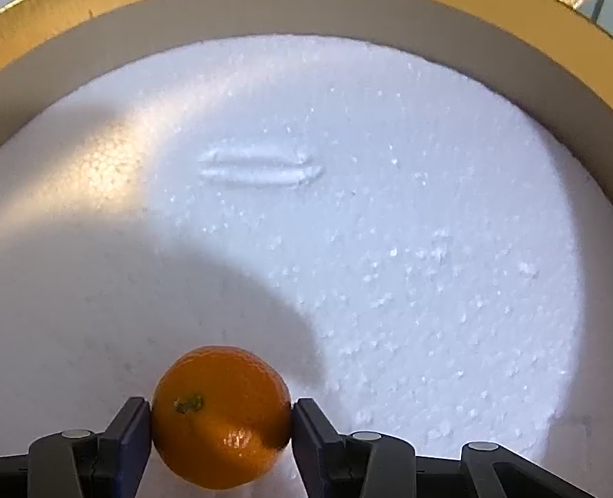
Measured from the camera, the spot at <377, 49> is 10.3 inches away.
Measured in 3D, the distance from the spot at <417, 115> to the spot at <546, 270> is 3.6 inches.
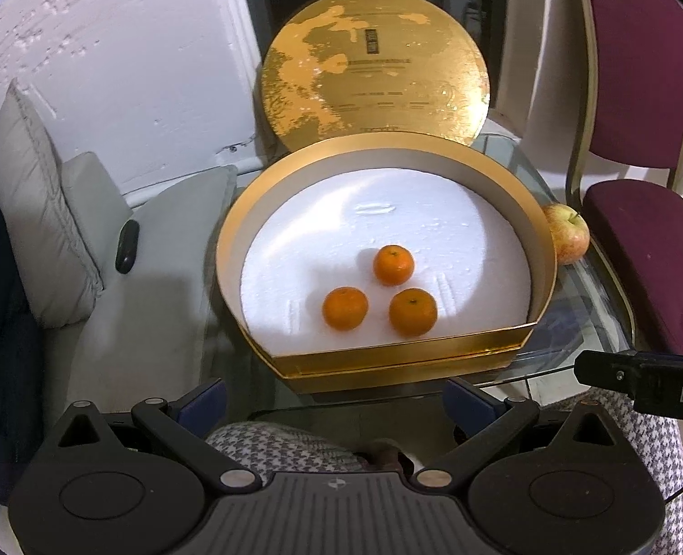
Measured from the camera, the spot at <478, 197> is 17.4 inches away.
Measured in 3D, the distance from the spot at <478, 197> to the spot at <577, 107> is 13.7 inches.
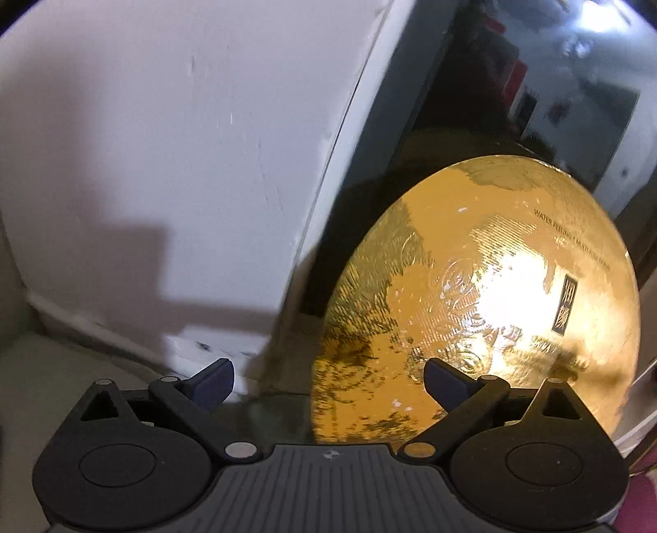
Measured from the camera, the spot at <71, 310> is 10.4 inches away.
Measured in 3D, the distance from the spot at <71, 310> to the spot at <242, 366> is 9.0 inches.
